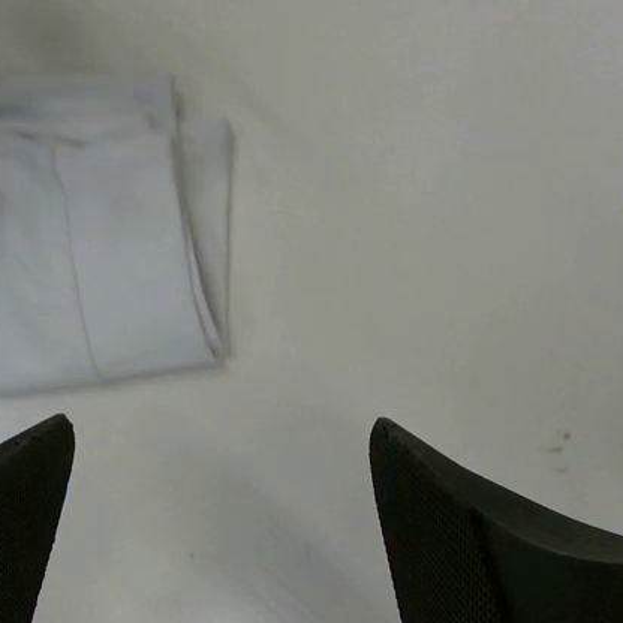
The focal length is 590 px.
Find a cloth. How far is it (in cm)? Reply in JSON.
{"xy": [57, 258], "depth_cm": 33.2}
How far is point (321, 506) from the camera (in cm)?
36.4
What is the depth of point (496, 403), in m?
0.368
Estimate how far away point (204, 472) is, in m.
0.359
